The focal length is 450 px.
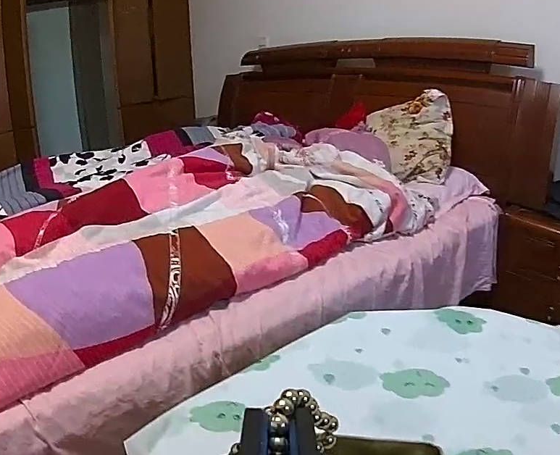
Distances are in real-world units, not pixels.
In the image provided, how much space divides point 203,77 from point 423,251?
2.688 m

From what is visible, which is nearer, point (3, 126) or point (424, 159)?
point (424, 159)

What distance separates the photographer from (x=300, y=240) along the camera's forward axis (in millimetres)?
1065

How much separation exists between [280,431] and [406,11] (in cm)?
220.3

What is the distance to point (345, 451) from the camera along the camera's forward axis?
30.2 centimetres

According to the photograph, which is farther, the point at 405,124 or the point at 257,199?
the point at 405,124

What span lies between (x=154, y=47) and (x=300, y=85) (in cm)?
147.3

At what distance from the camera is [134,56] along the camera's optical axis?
3015 millimetres

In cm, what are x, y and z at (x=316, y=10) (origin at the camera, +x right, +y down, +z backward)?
(20.6, -125.6, -233.9)

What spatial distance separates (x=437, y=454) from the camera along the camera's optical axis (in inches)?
11.07

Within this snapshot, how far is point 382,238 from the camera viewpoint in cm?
120.4

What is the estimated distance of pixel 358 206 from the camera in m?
1.217

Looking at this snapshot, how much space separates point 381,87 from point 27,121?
212.7 cm

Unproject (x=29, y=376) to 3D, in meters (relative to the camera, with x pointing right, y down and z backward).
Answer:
(-0.407, 0.225, -0.607)

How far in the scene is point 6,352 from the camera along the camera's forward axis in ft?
1.974

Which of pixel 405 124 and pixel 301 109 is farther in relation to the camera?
pixel 301 109

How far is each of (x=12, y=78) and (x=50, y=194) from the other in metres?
1.666

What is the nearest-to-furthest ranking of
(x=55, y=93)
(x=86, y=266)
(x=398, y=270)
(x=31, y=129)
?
(x=86, y=266)
(x=398, y=270)
(x=31, y=129)
(x=55, y=93)

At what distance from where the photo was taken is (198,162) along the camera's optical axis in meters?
1.316

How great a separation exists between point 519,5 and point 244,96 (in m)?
1.682

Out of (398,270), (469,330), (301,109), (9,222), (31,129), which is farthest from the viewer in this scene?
(31,129)

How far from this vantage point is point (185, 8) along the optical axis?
10.642 ft

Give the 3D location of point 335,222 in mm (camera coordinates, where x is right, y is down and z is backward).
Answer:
(144, -13, -1150)
